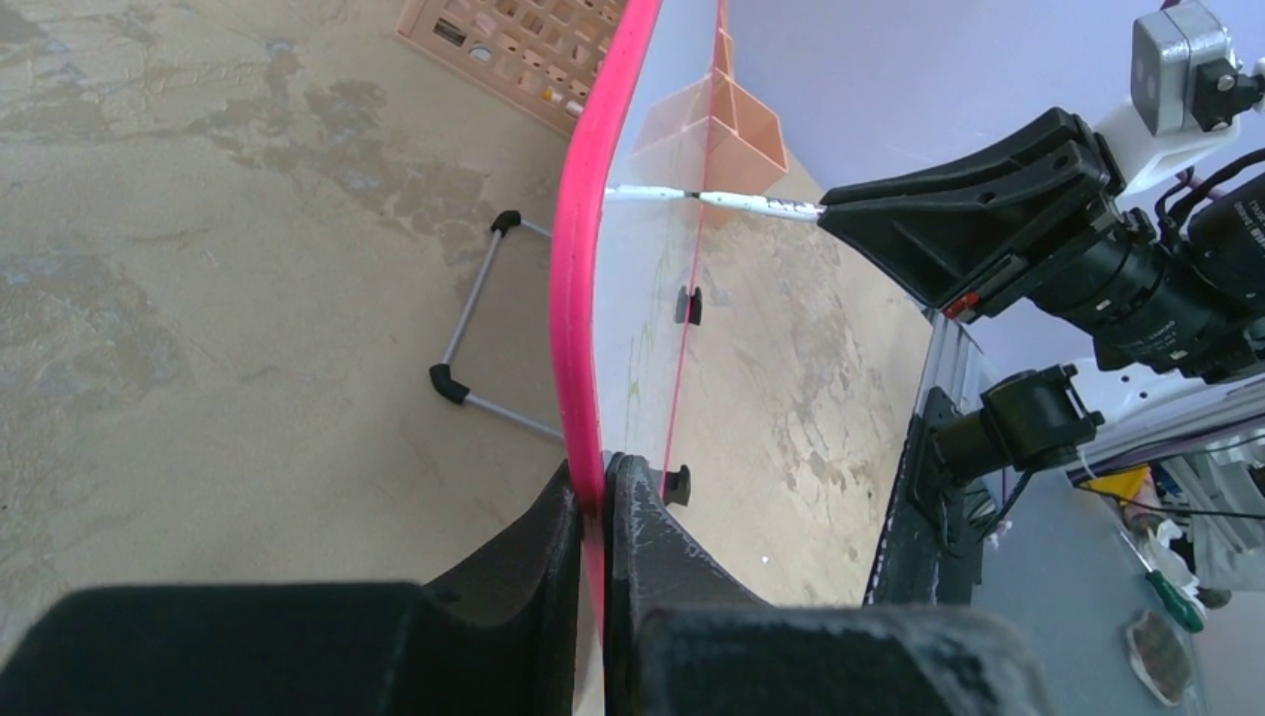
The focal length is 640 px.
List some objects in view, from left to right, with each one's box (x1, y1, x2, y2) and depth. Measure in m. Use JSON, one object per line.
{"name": "orange plastic box", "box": [395, 0, 625, 134], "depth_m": 0.490}
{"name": "gray metal rod frame", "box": [430, 210, 564, 443], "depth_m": 0.355}
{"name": "yellow object", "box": [1087, 465, 1150, 500], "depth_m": 0.937}

